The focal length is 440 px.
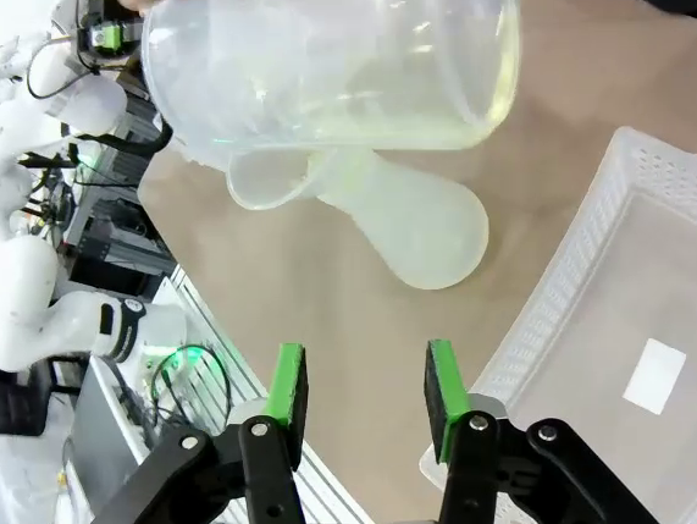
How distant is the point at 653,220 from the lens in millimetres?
300

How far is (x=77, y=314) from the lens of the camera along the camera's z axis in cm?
66.6

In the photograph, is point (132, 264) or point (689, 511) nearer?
point (689, 511)

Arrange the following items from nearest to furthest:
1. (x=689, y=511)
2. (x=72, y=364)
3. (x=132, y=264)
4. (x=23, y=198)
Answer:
(x=689, y=511)
(x=23, y=198)
(x=132, y=264)
(x=72, y=364)

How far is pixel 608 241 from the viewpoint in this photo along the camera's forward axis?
0.318 meters

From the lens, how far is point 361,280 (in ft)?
1.495

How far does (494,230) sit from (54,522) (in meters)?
1.396

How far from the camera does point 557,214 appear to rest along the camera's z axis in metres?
0.352

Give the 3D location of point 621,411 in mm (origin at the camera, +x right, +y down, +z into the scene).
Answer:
(209, 115, 280)

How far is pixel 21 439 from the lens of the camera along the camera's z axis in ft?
5.812

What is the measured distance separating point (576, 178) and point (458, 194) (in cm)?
11.0

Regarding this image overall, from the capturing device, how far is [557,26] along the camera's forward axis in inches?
15.24

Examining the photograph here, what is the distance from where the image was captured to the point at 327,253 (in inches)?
19.37

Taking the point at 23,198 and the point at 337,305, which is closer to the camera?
the point at 337,305

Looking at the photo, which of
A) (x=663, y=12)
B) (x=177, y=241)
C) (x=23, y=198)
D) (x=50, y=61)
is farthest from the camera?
(x=23, y=198)

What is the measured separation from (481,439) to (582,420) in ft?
0.864

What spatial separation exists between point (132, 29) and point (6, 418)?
2.331m

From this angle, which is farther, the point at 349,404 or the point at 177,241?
the point at 177,241

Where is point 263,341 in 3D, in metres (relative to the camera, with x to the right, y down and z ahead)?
(-0.102, 0.095, 0.519)

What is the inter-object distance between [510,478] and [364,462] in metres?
0.332

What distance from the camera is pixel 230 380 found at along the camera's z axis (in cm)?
73.8

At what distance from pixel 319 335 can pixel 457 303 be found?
0.521 ft

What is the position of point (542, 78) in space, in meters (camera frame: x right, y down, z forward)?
(0.194, -0.182, 0.386)
